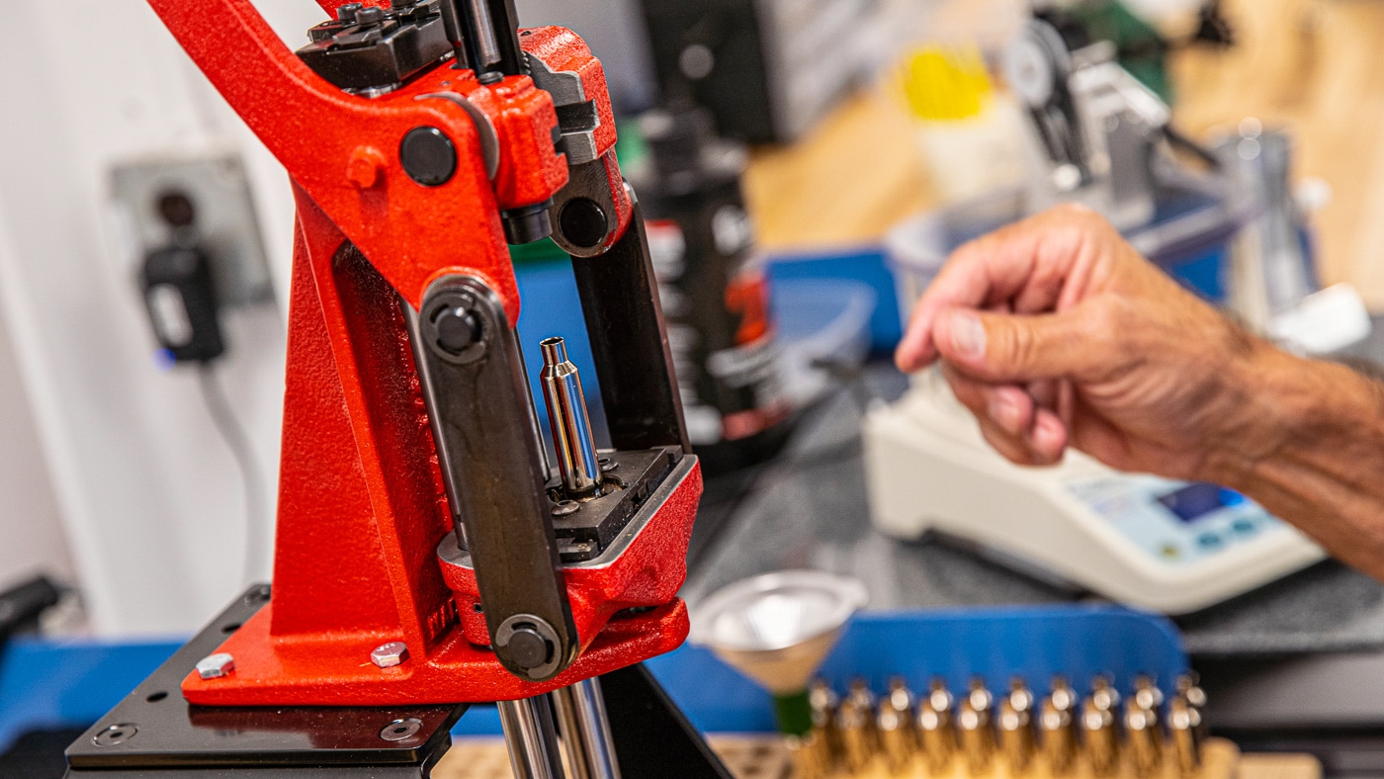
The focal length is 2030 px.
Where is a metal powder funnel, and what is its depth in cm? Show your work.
Location: (778, 624)
Opposite edges: (695, 643), (867, 599)
Size in the image = √((867 - 695)² + (643 - 599)²) = 178 px
Real size ≈ 7.8 cm
Depth = focal length · real size / size in the image = 2030 · 7.8 / 178 = 89.0 cm
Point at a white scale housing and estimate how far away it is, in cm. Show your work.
Location: (1072, 511)
Opposite edges: (868, 453), (1317, 561)
Size in the image = √((1317 - 868)² + (561 - 453)²) = 462 px
Real size ≈ 23.4 cm
Depth = focal length · real size / size in the image = 2030 · 23.4 / 462 = 102.8 cm
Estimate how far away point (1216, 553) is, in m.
0.99
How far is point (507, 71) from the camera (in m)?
0.63
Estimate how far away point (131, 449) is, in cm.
124.1
